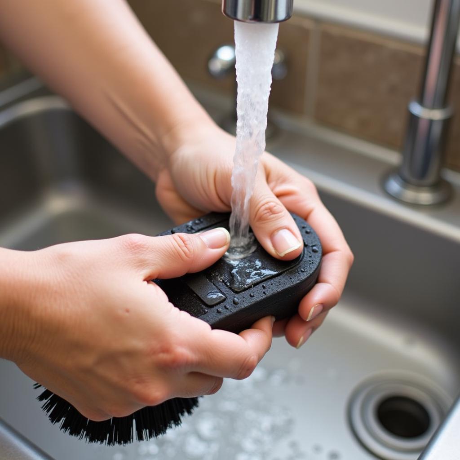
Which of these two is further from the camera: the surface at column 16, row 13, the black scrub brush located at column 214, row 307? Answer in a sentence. Of the surface at column 16, row 13 and the black scrub brush located at column 214, row 307, the one with the larger depth is the surface at column 16, row 13.
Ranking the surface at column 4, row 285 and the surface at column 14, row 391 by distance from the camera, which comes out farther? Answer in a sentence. Depth comparison of the surface at column 4, row 285 and the surface at column 14, row 391: the farther is the surface at column 14, row 391.
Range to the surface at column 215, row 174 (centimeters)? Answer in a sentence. Looking through the camera, the surface at column 215, row 174 is about 49.2 centimetres away.
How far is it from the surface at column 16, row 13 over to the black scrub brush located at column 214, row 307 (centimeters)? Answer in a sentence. Measured in 3D, the distance from the surface at column 16, row 13 to the black scrub brush located at column 214, row 307 is 23.5 centimetres.
